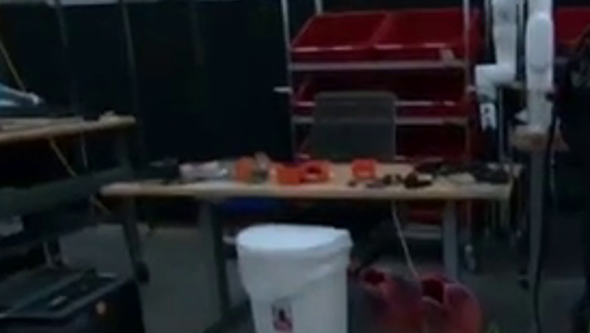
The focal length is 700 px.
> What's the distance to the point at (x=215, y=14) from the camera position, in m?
approx. 4.909 metres
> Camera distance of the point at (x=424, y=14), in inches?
approx. 164.4 inches
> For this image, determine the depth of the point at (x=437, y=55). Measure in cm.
approx. 398.1 centimetres
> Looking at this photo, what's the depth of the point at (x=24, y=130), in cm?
approx. 381.4 centimetres
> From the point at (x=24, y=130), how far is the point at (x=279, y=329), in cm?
approx. 177.8 centimetres
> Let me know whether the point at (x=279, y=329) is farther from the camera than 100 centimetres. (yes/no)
yes
